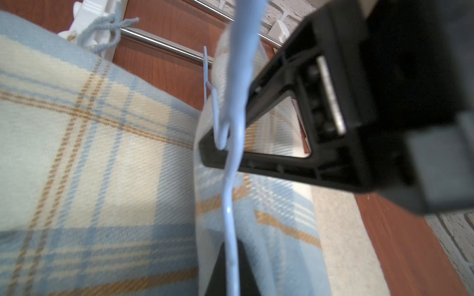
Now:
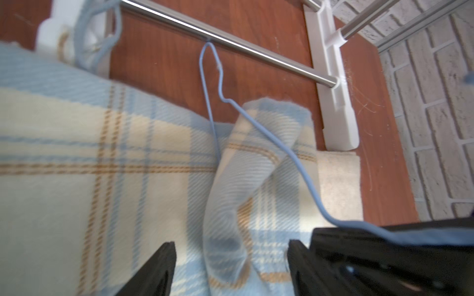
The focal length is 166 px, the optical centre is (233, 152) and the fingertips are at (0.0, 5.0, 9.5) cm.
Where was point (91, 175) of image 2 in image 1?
[66, 114]
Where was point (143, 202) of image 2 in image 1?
[114, 155]
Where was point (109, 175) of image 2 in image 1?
[84, 120]
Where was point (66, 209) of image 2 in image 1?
[36, 138]
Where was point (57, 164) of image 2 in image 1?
[38, 100]
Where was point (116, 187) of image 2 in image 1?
[89, 132]
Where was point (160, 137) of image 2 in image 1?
[138, 106]
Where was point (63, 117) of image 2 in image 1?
[53, 69]
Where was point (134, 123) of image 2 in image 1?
[115, 88]
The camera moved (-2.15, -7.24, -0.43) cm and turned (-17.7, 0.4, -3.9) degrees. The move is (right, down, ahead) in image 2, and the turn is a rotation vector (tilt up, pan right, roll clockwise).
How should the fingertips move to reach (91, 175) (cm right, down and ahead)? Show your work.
Same point in image 1: (66, 114)
Lens distortion: small
Corrected for the turn = (66, 114) rotated by (17.7, -0.4, 3.9) degrees = (44, 39)
Disparity in y = 39 - 175 = -136 px
Pixels from centre = 39 - 152 = -113 px
Depth = (focal length · move down - pixels from centre · move ahead) / disparity = (166 · (-7.24) - (-113) · (-0.43)) / (-136) = (-1201.84 - 48.59) / (-136) = -1250.43 / (-136) = 9.2 cm
Right of the camera = (x - centre x) · depth / focal length = (91 - 233) · 9.2 / 166 = -7.9 cm
Down from the camera = (y - centre y) · depth / focal length = (175 - 152) · 9.2 / 166 = 1.3 cm
Offset = (right, down, depth) - fingertips = (-7.9, 1.3, 9.2) - (0.0, 5.0, 9.5) = (-7.9, -3.7, -0.3) cm
Between the fingers? no
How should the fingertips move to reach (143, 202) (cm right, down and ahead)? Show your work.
Same point in image 1: (114, 155)
Lens distortion: small
Corrected for the turn = (114, 155) rotated by (17.7, -0.4, 3.9) degrees = (108, 93)
Disparity in y = 93 - 202 = -109 px
Pixels from centre = 93 - 152 = -59 px
Depth = (focal length · move down - pixels from centre · move ahead) / disparity = (166 · (-7.24) - (-59) · (-0.43)) / (-109) = (-1201.84 - 25.37) / (-109) = -1227.21 / (-109) = 11.3 cm
Right of the camera ≈ -6.1 cm
Down from the camera ≈ 3.2 cm
Offset = (right, down, depth) - fingertips = (-6.1, 3.2, 11.3) - (0.0, 5.0, 9.5) = (-6.1, -1.8, 1.8) cm
Between the fingers? no
